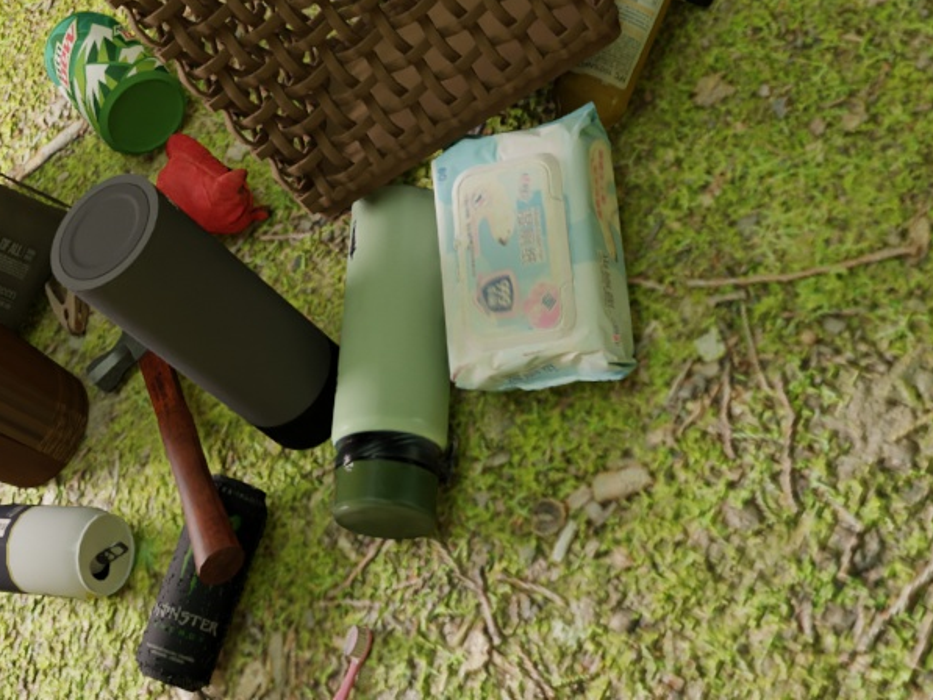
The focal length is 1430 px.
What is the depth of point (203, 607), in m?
0.94
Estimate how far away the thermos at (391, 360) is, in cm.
95.6
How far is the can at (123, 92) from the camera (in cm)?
127.6
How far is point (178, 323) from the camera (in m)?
0.91
